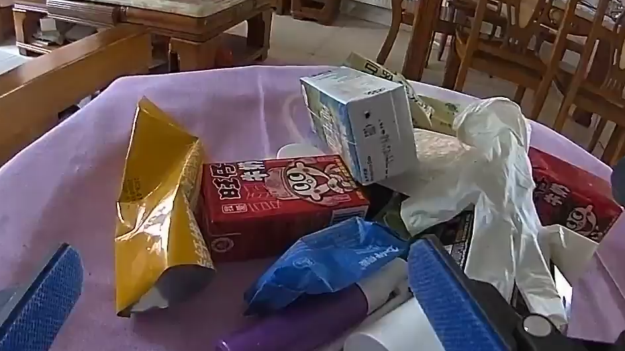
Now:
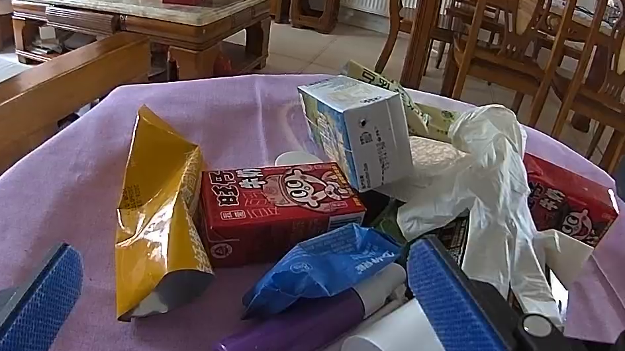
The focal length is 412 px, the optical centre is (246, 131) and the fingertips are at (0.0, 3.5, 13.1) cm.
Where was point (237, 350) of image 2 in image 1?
[239, 347]
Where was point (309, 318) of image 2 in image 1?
[312, 314]
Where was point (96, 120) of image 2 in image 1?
[96, 112]
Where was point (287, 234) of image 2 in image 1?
[289, 228]
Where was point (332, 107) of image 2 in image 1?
[335, 99]
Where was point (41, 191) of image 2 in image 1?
[40, 184]
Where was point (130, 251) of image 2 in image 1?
[129, 245]
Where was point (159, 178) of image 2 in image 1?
[160, 170]
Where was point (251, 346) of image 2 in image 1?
[253, 343]
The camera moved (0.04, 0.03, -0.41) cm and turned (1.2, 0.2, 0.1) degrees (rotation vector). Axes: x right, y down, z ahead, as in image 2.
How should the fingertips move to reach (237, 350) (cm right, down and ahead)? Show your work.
In image 1: (239, 347)
Lens distortion: too large to triangulate
Depth by eye: about 16.8 cm
Right of the camera: about -0.4 cm
Down from the camera: about 10.0 cm
Offset = (right, down, depth) - fingertips = (-0.4, 10.0, 16.8) - (0.0, 3.5, 13.1) = (-0.4, 6.5, 3.7) cm
Between the fingers? no
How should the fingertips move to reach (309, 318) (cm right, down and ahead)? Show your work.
In image 1: (312, 314)
Lens distortion: too large to triangulate
Depth by eye: about 18.4 cm
Right of the camera: about 3.1 cm
Down from the camera: about 9.1 cm
Offset = (right, down, depth) - fingertips = (3.1, 9.1, 18.4) - (0.0, 3.5, 13.1) = (3.1, 5.6, 5.3) cm
Between the fingers? no
